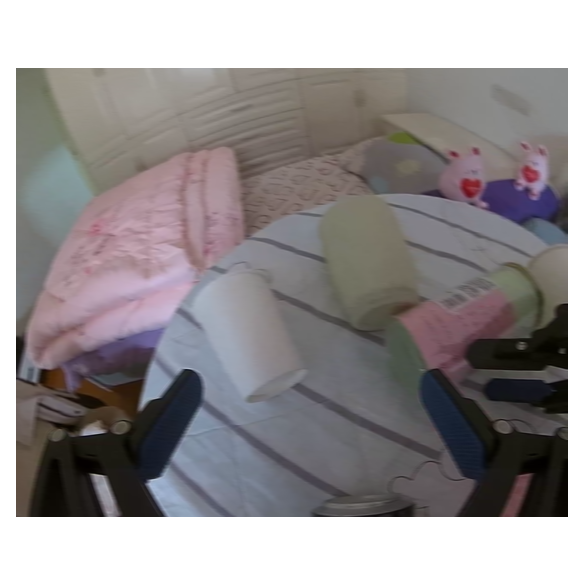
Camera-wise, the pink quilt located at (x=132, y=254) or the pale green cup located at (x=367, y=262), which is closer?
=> the pale green cup
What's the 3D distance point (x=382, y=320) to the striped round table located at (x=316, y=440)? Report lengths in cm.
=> roughly 10.8 centimetres
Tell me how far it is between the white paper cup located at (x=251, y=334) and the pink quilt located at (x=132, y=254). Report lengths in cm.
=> roughly 68.7 centimetres
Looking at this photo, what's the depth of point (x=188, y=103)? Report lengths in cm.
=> roughly 124.3 centimetres
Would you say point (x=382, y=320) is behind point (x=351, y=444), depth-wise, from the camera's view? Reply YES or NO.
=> YES
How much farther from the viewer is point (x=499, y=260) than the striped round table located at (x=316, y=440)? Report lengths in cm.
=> roughly 5.5 centimetres
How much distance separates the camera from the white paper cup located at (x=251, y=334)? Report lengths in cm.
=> roughly 17.9 centimetres
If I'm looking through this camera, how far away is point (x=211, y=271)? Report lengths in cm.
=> roughly 31.0 centimetres
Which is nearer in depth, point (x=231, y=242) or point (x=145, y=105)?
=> point (x=231, y=242)
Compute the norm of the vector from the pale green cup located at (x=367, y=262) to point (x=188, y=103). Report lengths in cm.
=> roughly 172.5 centimetres
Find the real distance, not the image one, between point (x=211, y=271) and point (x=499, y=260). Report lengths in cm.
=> roughly 34.4 centimetres
